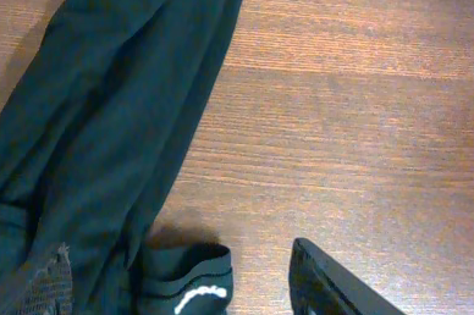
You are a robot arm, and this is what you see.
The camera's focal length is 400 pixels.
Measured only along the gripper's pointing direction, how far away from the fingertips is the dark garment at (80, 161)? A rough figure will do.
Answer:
Roughly 21 centimetres.
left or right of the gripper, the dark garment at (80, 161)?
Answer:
Left, judging by the image.
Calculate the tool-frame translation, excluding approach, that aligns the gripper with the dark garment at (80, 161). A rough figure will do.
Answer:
It's 8 centimetres left and 10 centimetres down.
